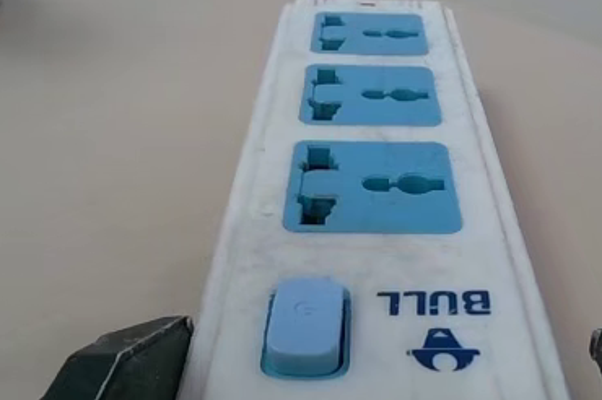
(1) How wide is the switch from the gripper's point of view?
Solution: 0.012 m wide.
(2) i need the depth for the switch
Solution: I'd estimate 0.091 m.
